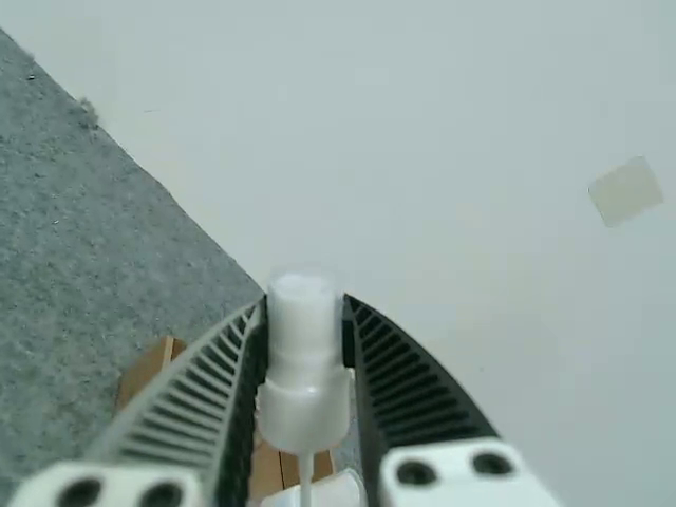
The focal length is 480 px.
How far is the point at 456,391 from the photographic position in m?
0.09

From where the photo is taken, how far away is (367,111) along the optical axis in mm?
534

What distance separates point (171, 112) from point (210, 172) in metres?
0.08

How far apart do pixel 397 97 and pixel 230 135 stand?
0.19m

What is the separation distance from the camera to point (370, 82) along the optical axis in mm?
520

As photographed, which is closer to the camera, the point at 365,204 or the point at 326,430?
the point at 326,430

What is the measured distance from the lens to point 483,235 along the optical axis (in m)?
0.60

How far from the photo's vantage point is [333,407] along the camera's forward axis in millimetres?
132

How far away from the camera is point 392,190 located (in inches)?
22.64

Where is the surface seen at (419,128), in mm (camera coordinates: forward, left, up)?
(543, -99, 139)

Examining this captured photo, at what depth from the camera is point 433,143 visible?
551 millimetres

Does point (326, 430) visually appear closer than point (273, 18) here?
Yes

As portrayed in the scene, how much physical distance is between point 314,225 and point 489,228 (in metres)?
0.22

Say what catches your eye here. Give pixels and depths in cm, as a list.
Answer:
- white wall (475, 128): 54.5 cm

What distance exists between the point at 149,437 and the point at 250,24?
1.601 feet

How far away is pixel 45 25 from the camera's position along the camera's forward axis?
460 mm

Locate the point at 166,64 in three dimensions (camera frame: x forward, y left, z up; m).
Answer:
(0.497, 0.171, 0.192)
